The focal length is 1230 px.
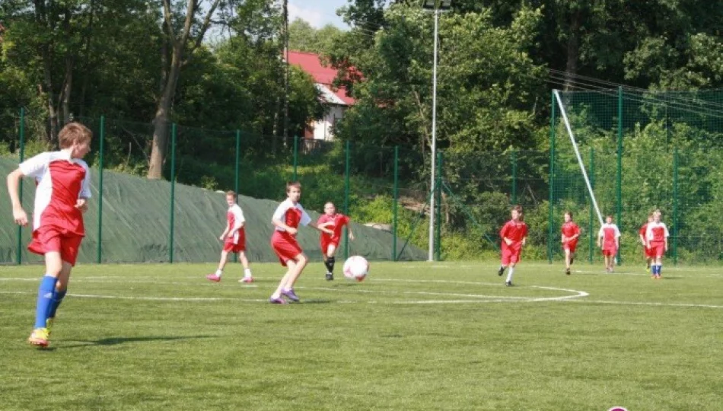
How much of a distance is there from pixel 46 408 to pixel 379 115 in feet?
154

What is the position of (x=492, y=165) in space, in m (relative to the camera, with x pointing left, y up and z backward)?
(-4.63, 1.42, -43.75)

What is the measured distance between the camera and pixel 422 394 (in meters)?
7.40

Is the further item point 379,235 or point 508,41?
point 508,41

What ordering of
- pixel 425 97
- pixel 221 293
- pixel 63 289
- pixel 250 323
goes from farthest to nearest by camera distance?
pixel 425 97 → pixel 221 293 → pixel 250 323 → pixel 63 289

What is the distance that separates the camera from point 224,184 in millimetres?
40062

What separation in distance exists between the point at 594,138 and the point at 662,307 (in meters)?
27.0

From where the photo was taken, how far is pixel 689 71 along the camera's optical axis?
53750mm

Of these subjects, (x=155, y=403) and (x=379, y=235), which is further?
(x=379, y=235)

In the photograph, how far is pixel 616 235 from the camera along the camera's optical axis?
3438 cm

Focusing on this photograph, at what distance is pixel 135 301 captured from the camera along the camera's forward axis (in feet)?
49.9

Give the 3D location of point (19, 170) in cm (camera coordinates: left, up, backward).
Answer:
(266, 27, -958)

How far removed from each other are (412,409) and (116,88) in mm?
47940

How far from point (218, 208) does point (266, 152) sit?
3.05 m

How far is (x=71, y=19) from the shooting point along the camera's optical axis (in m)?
49.8

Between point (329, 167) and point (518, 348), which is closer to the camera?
point (518, 348)

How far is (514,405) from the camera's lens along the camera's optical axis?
7.05 metres

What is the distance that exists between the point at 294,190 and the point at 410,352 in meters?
6.46

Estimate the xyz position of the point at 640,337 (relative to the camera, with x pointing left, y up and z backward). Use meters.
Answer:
(-2.61, -1.24, -11.54)

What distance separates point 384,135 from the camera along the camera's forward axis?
53.5 meters

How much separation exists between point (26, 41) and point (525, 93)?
21.4 meters

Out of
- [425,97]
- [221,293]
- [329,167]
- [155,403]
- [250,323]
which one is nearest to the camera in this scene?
[155,403]

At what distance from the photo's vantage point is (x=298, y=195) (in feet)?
53.1
